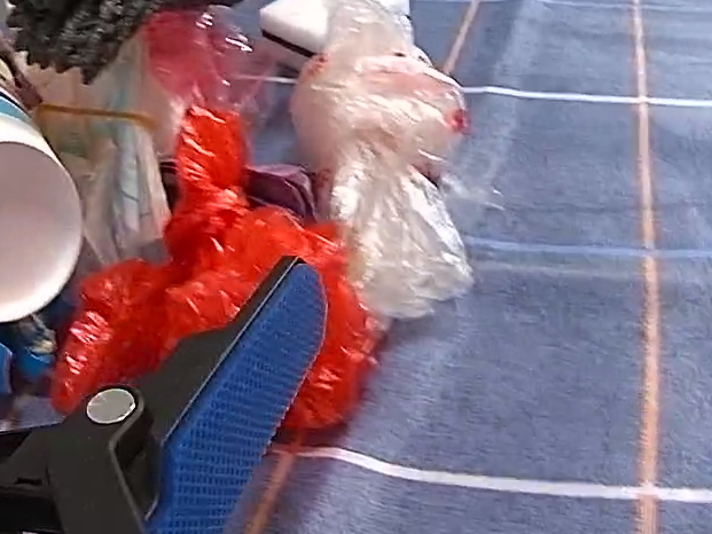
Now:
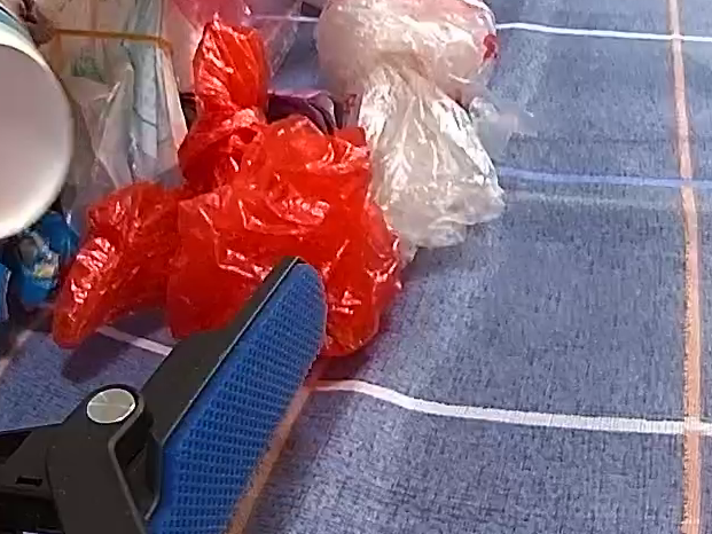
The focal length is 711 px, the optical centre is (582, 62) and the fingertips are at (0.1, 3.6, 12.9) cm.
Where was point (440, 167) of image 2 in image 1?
[412, 245]
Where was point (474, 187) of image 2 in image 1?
[443, 265]
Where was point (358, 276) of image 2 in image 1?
[335, 355]
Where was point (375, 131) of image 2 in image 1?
[349, 209]
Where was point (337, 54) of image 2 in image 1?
[312, 132]
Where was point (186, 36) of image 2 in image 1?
[165, 107]
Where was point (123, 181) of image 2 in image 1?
[109, 256]
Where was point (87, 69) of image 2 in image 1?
[72, 144]
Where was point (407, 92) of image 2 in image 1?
[379, 169]
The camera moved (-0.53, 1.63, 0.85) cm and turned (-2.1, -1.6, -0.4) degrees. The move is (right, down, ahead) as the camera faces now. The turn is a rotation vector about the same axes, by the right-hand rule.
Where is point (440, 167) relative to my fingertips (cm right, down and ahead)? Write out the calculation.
Match in image 1: (412, 245)
Lens distortion: too large to triangulate
Depth ≈ 18.8 cm
Right of the camera = (x - centre x) × depth / focal length = (440 - 582) × 18.8 / 711 = -3.8 cm
Down from the camera = (y - centre y) × depth / focal length = (167 - 62) × 18.8 / 711 = 2.8 cm
Offset = (right, down, depth) - fingertips = (-3.8, 2.8, 18.8) - (0.1, 3.6, 12.9) = (-3.9, -0.8, 5.9) cm
Is that point where the fingertips would close? no
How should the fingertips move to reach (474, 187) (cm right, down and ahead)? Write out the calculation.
Match in image 1: (443, 265)
Lens distortion: too large to triangulate
Depth ≈ 18.5 cm
Right of the camera = (x - centre x) × depth / focal length = (474 - 582) × 18.5 / 711 = -2.8 cm
Down from the camera = (y - centre y) × depth / focal length = (187 - 62) × 18.5 / 711 = 3.3 cm
Offset = (right, down, depth) - fingertips = (-2.8, 3.3, 18.5) - (0.1, 3.6, 12.9) = (-2.9, -0.3, 5.6) cm
Is that point where the fingertips would close? no
